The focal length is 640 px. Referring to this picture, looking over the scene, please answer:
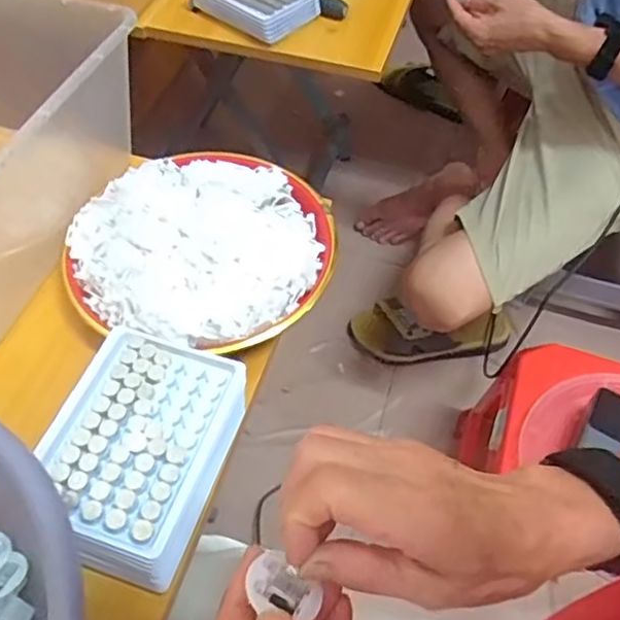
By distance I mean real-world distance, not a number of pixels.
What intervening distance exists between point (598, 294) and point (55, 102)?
0.911m

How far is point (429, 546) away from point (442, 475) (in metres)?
0.030

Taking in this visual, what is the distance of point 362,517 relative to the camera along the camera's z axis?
0.807ft

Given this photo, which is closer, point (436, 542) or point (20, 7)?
point (436, 542)

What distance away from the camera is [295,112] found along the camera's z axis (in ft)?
3.998

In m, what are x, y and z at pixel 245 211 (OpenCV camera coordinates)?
(-0.054, -0.082, 0.529)

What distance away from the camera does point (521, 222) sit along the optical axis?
0.841m

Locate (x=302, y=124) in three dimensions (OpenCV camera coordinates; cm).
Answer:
(-1.5, -36.8, 124.1)

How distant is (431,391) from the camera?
3.385ft

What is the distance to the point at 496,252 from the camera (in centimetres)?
81.3

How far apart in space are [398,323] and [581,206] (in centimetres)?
34.4

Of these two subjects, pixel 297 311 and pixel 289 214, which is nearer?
pixel 297 311

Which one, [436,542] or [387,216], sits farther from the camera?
[387,216]

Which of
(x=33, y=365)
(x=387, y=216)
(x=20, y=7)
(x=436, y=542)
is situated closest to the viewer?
(x=436, y=542)

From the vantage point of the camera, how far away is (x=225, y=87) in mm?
1059

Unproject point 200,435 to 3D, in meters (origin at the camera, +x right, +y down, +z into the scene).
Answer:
(-0.068, 0.078, 0.399)

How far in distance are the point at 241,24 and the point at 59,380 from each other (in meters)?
0.471

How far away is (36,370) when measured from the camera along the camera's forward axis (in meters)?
0.492

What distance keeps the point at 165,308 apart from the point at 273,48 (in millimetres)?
406

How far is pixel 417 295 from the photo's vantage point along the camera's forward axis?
2.637ft

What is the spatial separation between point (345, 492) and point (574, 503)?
116 mm

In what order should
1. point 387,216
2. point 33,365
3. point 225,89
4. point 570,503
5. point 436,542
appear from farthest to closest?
point 387,216
point 225,89
point 33,365
point 570,503
point 436,542

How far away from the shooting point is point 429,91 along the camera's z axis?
1.417m
